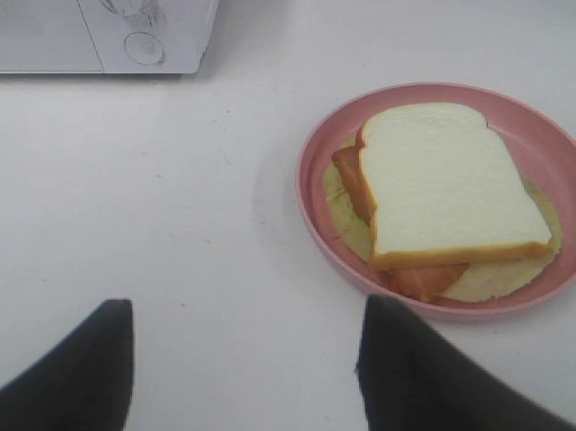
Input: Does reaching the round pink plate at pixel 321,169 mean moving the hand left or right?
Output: right
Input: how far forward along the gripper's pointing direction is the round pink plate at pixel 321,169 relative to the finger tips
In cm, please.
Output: 31.3
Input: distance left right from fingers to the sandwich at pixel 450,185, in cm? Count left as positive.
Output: -14.0
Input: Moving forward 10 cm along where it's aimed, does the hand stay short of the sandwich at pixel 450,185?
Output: yep
